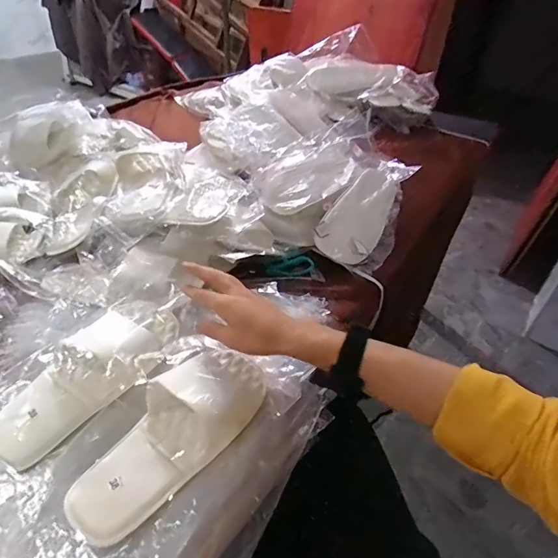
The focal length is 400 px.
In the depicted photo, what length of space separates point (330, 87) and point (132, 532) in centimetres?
112.9

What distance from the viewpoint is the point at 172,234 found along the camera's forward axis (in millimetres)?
595

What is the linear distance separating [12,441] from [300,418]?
300 millimetres

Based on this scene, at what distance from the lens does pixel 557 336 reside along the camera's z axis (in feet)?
5.230

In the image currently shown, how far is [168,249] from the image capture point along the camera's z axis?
601 mm

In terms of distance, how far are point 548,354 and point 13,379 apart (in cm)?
185.6

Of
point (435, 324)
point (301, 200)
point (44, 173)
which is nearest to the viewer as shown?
point (301, 200)

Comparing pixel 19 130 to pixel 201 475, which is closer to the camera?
pixel 201 475

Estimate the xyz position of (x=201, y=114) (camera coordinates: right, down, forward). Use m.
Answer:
(-0.213, -0.455, 1.112)

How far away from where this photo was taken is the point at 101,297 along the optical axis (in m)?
0.545

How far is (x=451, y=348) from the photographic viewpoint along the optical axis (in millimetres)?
1770

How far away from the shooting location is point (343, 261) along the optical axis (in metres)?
0.648

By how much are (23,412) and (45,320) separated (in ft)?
0.476

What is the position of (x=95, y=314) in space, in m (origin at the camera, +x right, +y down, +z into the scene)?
(-0.240, 0.046, 0.527)

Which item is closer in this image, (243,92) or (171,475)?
(171,475)

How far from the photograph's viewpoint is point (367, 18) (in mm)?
2117

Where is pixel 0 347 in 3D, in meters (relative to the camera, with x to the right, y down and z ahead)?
(-0.346, 0.085, 0.501)

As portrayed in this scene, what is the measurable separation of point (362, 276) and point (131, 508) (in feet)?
1.457

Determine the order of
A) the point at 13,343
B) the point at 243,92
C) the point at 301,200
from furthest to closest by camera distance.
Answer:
1. the point at 243,92
2. the point at 301,200
3. the point at 13,343

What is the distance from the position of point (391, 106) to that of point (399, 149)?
0.122m

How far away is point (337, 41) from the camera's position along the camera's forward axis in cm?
126.9

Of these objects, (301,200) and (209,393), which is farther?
(301,200)

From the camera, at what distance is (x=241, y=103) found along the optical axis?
1067 mm
